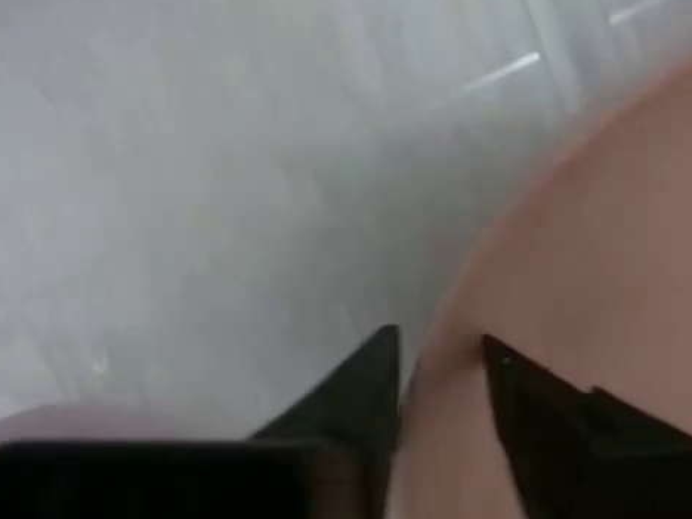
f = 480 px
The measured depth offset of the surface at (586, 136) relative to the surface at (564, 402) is 1.2 inches.
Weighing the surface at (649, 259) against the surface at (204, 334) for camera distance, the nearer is the surface at (649, 259).
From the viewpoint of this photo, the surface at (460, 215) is 4.4 inches away.
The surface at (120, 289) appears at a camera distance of 5.5 inches.
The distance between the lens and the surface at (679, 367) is 4.0 inches.
